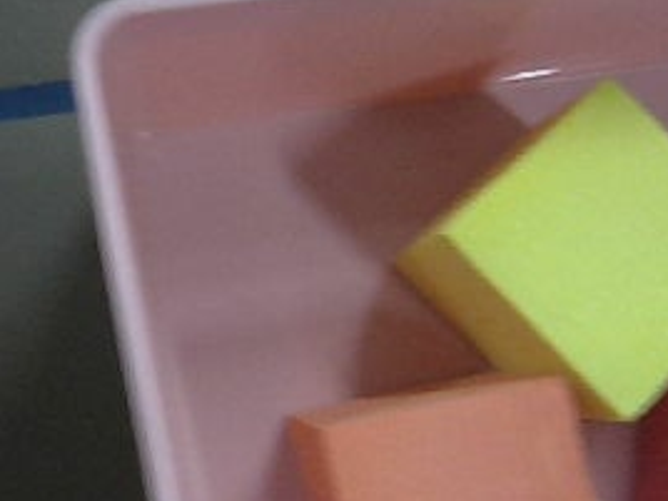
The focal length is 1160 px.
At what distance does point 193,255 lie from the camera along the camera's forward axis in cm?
34.5

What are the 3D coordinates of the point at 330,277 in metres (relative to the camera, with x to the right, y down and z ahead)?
(-0.001, 0.008, 0.352)

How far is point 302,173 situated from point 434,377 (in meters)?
0.073

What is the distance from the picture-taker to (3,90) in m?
0.340

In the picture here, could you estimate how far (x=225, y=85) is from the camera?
1.027 feet

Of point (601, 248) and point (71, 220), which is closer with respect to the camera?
point (601, 248)

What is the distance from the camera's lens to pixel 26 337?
336mm

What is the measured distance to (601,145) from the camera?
30.7cm

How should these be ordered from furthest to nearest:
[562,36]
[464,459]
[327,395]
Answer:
[327,395], [562,36], [464,459]

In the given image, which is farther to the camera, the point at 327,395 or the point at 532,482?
the point at 327,395

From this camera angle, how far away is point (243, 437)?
34.3 centimetres

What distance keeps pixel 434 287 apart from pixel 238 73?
0.281 ft

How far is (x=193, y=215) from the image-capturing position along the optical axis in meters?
0.346

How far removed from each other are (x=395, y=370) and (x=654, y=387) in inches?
3.09

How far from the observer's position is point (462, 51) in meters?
0.321

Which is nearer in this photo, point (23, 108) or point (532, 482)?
point (532, 482)

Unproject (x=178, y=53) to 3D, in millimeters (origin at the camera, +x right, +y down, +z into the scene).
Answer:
(-38, -48, 279)

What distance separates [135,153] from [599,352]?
142 mm

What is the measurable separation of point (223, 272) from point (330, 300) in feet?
0.109

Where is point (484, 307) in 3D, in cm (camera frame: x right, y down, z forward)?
(3.9, 1.5, 31.7)

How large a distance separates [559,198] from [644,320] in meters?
0.037

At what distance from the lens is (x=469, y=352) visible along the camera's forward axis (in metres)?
0.356

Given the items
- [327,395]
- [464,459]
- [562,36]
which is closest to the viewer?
[464,459]
